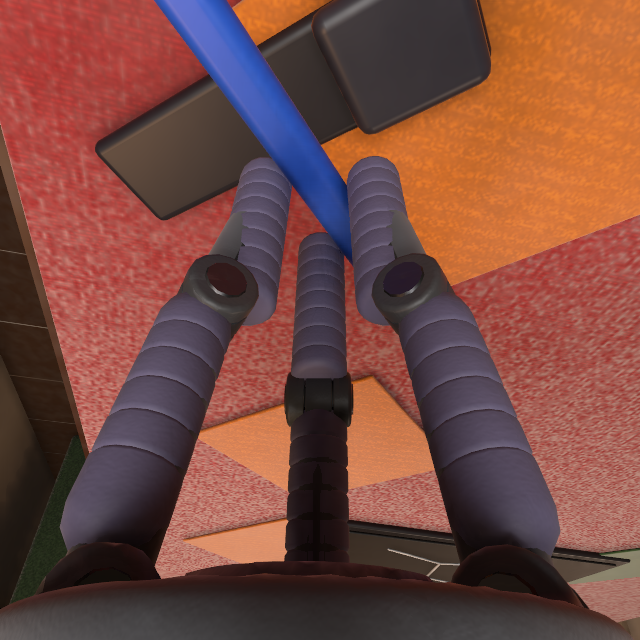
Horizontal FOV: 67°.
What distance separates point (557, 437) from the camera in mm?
410

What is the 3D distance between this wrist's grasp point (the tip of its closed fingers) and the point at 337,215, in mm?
6

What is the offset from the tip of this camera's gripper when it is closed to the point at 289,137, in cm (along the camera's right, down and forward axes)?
(-0.7, -1.9, -1.5)

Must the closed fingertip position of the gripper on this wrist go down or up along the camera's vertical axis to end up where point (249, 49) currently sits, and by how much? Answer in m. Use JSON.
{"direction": "up", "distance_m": 0.032}

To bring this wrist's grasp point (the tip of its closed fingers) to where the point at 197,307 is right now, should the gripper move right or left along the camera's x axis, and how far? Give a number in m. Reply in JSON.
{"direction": "left", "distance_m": 0.021}

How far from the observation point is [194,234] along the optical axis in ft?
0.808

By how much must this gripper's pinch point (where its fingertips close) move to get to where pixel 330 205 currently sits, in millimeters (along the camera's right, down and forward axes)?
(3, -6, -1)

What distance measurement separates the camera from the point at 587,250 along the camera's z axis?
0.828ft

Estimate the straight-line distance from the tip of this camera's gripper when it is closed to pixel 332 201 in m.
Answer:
0.008

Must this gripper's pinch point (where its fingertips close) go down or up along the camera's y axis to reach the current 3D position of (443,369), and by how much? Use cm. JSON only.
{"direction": "down", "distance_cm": 3.2}

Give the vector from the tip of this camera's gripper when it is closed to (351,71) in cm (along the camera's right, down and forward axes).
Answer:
(1.1, -6.3, 3.9)

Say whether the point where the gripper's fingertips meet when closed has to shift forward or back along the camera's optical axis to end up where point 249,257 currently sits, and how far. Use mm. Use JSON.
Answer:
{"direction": "back", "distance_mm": 30}

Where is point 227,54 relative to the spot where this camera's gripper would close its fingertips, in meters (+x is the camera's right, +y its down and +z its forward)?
(-0.019, -0.030, -0.029)

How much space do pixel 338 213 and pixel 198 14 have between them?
0.181 ft

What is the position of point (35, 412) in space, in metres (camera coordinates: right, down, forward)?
(-1.076, 0.350, 1.812)

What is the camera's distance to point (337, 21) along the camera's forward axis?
15.6cm

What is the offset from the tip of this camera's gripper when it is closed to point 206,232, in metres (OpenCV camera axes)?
(-0.058, -0.021, 0.118)

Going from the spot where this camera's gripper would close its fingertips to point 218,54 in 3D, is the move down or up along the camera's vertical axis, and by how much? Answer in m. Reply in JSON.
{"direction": "up", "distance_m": 0.030}
